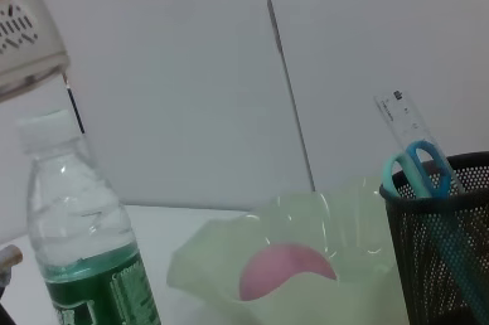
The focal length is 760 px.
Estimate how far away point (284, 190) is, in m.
0.799
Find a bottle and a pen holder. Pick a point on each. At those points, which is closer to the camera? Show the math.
Bottle: at (95, 253), depth ≈ 46.3 cm
Pen holder: at (470, 263), depth ≈ 39.4 cm
Depths: 39.4 < 46.3
Answer: pen holder
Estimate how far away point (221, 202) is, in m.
0.878
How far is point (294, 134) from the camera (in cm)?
75.6
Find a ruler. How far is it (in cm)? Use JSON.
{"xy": [402, 117], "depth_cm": 44.4}
